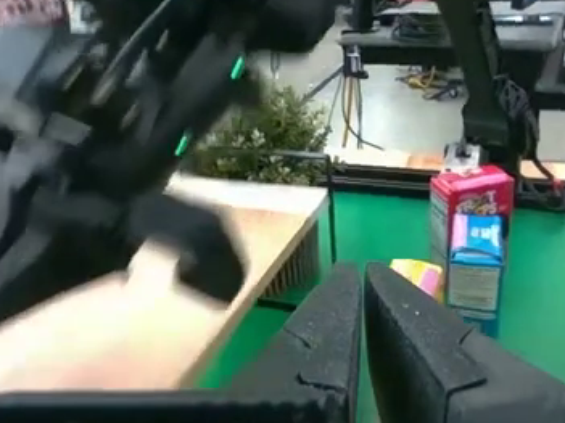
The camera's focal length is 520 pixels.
Input: If the image were cropped to keep only x < width / 2, would the part of the red box at column 472, row 193 be cut out?
Output: yes
Input: To hold on to the blue cereal box at column 472, row 277 for as long as possible while panning, which way should the camera go, right or left?
Output: right
Input: Turned upside down by a half turn, would the image show the red box at column 472, row 193 in its left half?
Output: yes
